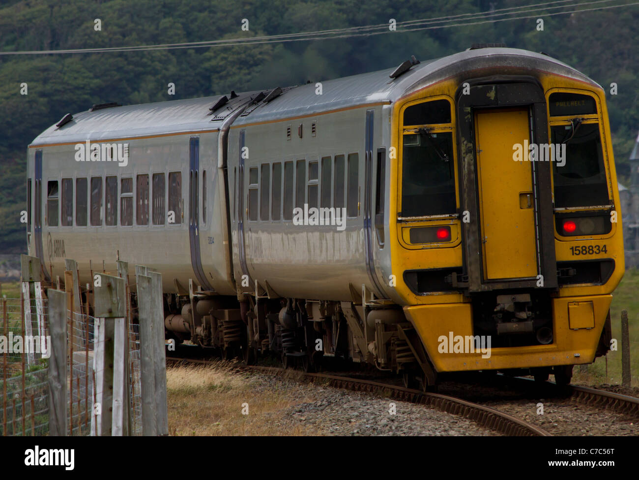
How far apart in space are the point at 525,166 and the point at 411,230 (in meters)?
1.41

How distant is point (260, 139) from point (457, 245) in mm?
7516

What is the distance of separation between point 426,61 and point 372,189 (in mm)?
2203

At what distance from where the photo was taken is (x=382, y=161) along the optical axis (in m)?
24.3

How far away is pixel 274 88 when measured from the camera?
111 feet

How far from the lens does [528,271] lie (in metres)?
24.2

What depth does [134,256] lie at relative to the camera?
37375 mm

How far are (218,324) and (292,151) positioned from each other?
691 cm

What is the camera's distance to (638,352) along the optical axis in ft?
137

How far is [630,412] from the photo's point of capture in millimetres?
22641

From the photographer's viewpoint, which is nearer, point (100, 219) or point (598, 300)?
point (598, 300)

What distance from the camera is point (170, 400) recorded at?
2737 cm

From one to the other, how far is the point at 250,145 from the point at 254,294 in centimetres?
238

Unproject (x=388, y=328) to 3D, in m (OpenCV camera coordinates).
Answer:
(0.78, 0.99, 25.56)

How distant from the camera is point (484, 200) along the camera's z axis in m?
24.1

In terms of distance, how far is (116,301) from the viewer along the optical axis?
16.1 m

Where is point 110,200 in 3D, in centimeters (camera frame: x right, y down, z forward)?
(-352, -67, 3825)

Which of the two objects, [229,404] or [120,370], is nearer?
[120,370]

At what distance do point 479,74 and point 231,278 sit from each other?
404 inches

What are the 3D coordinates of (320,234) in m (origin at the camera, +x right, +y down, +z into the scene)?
(0.02, -0.07, 27.91)
